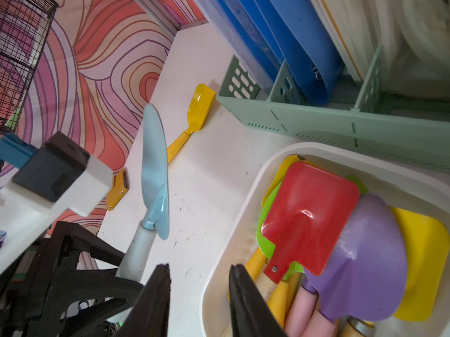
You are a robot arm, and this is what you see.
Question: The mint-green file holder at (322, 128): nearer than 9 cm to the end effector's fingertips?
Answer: nope

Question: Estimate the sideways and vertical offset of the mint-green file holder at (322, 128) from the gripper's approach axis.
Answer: 13.0 cm right, 3.2 cm up

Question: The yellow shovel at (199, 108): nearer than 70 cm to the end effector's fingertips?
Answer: yep

